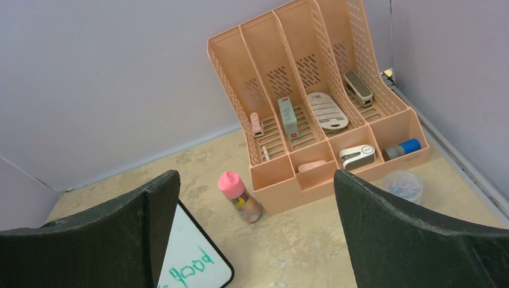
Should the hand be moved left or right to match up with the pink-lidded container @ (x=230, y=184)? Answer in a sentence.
To line up with the pink-lidded container, the gripper must shift left.
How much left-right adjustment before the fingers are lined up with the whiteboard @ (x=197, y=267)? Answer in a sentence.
With respect to the gripper tips, the lateral displacement of the whiteboard is 10.2 centimeters to the left.
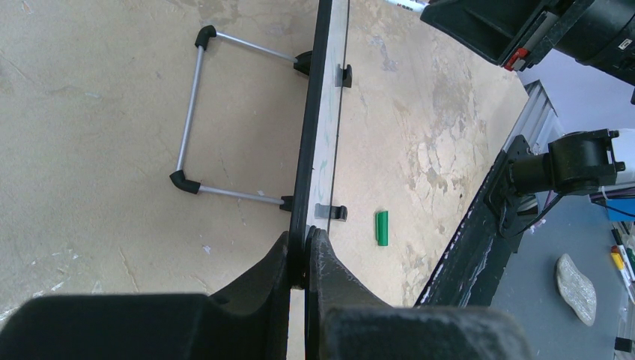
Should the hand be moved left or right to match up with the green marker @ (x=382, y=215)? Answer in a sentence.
To line up with the green marker @ (x=382, y=215), the gripper must shift right.
